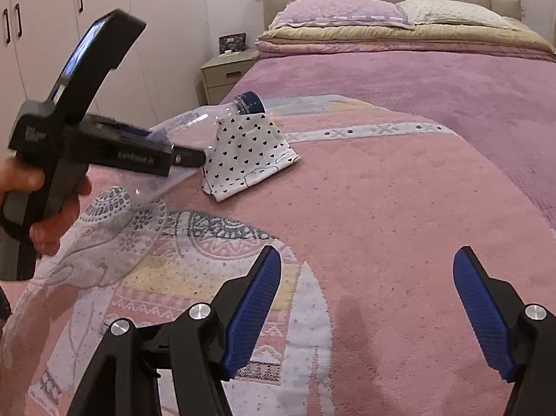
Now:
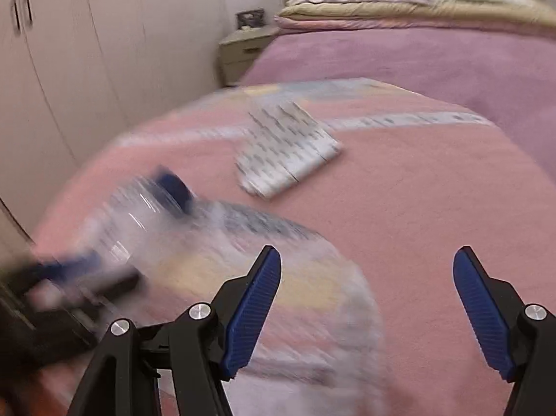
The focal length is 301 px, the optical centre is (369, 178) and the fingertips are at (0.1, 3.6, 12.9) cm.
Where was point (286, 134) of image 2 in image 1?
[250, 143]
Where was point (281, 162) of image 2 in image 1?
[242, 170]
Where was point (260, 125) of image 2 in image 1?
[226, 135]
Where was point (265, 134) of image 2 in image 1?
[229, 143]
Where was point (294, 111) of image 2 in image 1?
[261, 123]
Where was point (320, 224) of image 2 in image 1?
[279, 229]
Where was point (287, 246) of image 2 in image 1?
[251, 249]
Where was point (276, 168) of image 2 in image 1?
[238, 176]
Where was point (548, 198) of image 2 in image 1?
[512, 201]
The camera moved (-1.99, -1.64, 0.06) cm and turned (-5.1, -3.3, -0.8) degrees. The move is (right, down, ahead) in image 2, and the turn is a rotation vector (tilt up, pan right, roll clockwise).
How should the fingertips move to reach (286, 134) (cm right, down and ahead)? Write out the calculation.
In image 1: (250, 143)
Lens distortion: small
With the camera's turn undone = (250, 143) rotated by (5.1, 3.3, 0.8) degrees = (269, 115)
Disparity in y = 115 - 134 = -19 px
Pixels from centre = 115 - 178 = -63 px
Depth = (focal length × move down - pixels from centre × move ahead) / disparity = (301 × (-1.64) - (-63) × 0.06) / (-19) = (-493.64 - (-3.78)) / (-19) = -489.86 / (-19) = 25.8 cm
Right of the camera ≈ -7.4 cm
Down from the camera ≈ -3.9 cm
From the fingertips = (right, down, depth) - fingertips = (-7.4, -3.9, 25.8) - (0.1, 3.6, 12.9) = (-7.5, -7.5, 12.9) cm
Would closing now pinch that exact spot? no
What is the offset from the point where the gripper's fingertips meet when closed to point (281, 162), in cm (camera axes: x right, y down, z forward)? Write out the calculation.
In image 1: (242, 170)
Lens distortion: small
With the camera's turn undone = (242, 170) rotated by (5.1, 3.3, 0.8) degrees = (262, 142)
Disparity in y = 142 - 162 = -20 px
Pixels from centre = 142 - 178 = -36 px
Depth = (focal length × move down - pixels from centre × move ahead) / disparity = (301 × (-1.64) - (-36) × 0.06) / (-20) = (-493.64 - (-2.16)) / (-20) = -491.48 / (-20) = 24.6 cm
Right of the camera ≈ -7.5 cm
Down from the camera ≈ -1.3 cm
From the fingertips = (right, down, depth) - fingertips = (-7.5, -1.3, 24.6) - (0.1, 3.6, 12.9) = (-7.6, -4.9, 11.7) cm
Would closing now pinch that exact spot? no
